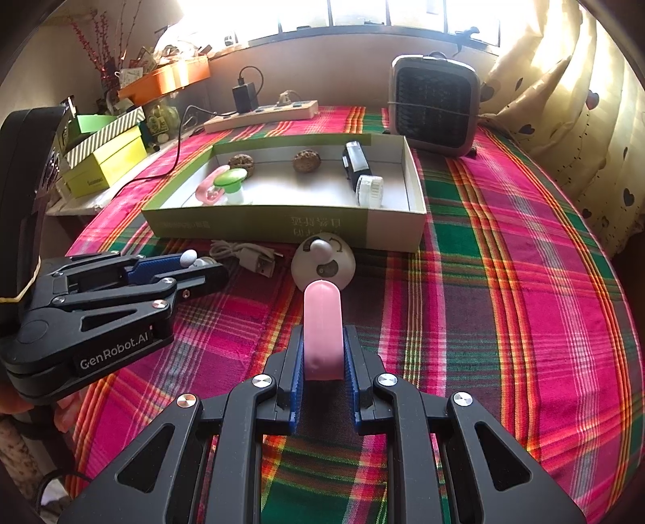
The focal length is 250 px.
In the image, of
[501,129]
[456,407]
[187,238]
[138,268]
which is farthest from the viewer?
[501,129]

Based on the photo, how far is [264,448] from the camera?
0.10 meters

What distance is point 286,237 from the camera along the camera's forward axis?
0.18 meters

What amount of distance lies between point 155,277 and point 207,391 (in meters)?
0.07

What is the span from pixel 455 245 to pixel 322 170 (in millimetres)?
159

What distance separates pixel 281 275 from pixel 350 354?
0.282 feet

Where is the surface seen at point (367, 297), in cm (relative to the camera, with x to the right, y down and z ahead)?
(2.8, 1.7, 14.9)

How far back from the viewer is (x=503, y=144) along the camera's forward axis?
331 mm

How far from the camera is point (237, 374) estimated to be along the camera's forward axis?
0.404 ft

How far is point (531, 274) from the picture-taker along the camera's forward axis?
5.67 inches

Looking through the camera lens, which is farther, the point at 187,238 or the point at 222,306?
the point at 187,238

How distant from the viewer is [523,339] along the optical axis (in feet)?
0.38

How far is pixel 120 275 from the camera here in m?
0.12

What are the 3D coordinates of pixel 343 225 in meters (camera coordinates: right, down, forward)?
(0.015, -0.029, 0.159)

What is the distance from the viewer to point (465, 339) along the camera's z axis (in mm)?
123

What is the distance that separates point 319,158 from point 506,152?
0.34 metres

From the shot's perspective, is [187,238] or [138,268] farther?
[187,238]
